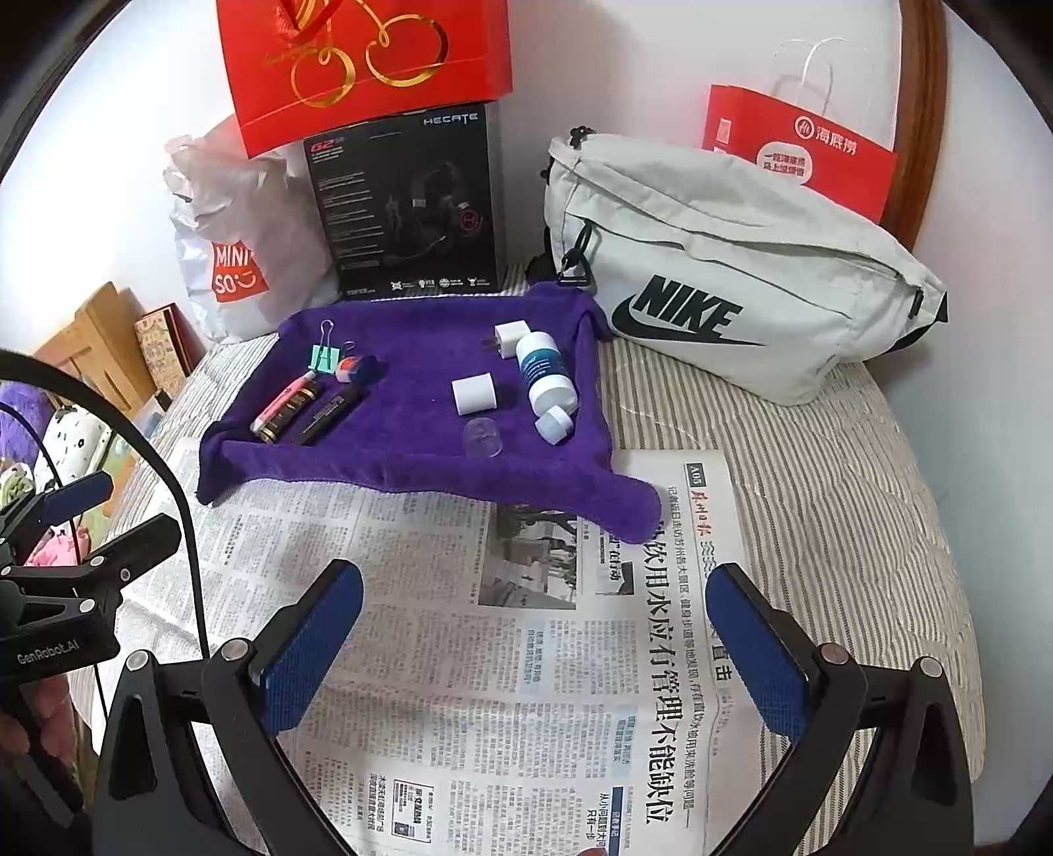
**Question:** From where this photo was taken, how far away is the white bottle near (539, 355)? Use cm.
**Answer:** 32.2

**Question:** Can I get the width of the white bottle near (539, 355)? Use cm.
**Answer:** 3.2

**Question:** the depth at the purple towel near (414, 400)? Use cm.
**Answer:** 34.3

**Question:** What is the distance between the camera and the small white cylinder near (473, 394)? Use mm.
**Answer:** 312

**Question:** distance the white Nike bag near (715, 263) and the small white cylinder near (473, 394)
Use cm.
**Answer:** 23.0

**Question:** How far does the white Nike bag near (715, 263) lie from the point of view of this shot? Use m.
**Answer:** 0.290

